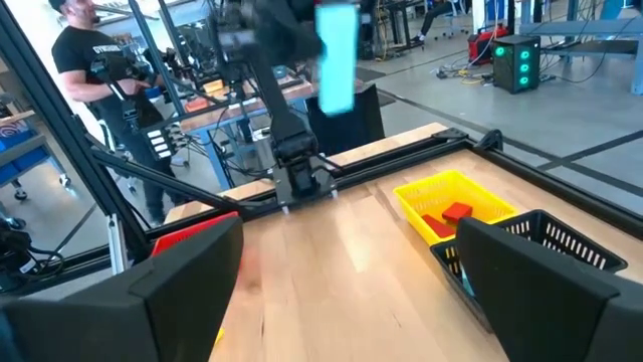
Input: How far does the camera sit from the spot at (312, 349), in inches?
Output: Somewhere near 15.0 in.
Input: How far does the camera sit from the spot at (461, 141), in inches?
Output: Somewhere near 28.0 in.
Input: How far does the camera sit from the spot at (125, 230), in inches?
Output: Somewhere near 24.9 in.
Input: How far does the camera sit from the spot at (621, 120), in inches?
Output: Somewhere near 91.9 in.
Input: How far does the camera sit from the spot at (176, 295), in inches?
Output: Somewhere near 2.7 in.
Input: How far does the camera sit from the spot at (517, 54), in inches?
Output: Somewhere near 126.3 in.
